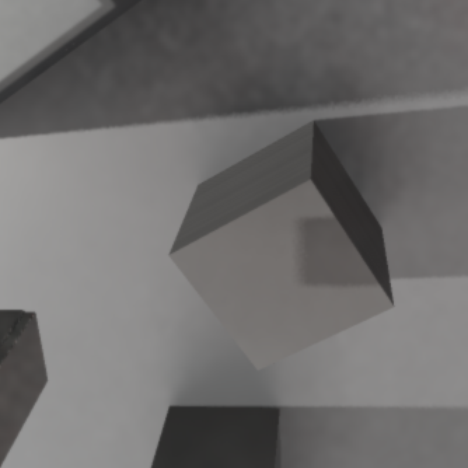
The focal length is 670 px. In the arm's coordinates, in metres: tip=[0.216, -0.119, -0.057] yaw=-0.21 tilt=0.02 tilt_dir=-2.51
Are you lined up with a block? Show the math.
Block: pixel (285, 248)
Where the gripper would land: (267, 274)
Gap right in the image ≈ 0.004 m
Gap up in the image ≈ 0.006 m
Image right, in the arm's axes = (cos(yaw), sin(yaw)) = (cos(-0.21), sin(-0.21)) = (0.978, -0.208)
Image up, in the arm's axes = (-sin(yaw), cos(yaw)) = (0.208, 0.978)
Move = gap right · image right + gap up · image up = 0.004 · (0.978, -0.208) + 0.006 · (0.208, 0.978) = (0.005, 0.005) m
New position = tip + move = (0.216, -0.119) + (0.005, 0.005) = (0.221, -0.114) m
Distance to move = √(0.005² + 0.005²) = 0.007 m
Lined up (within 0.02 m)? 0.007 < 0.02, so yes
